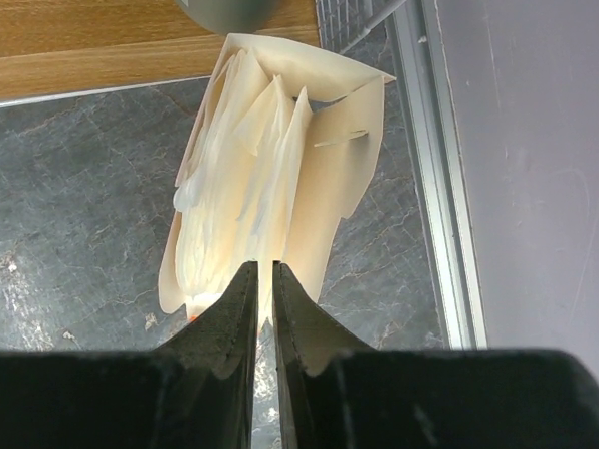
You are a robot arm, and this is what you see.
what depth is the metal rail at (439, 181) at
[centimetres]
~30.1 centimetres.
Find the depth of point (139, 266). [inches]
~10.0 inches.
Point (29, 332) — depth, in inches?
~9.6 inches.
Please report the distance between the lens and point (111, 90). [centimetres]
~23.5 centimetres.
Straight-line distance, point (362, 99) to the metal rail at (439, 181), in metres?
~0.162 metres.
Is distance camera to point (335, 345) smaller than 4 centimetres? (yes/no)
No.
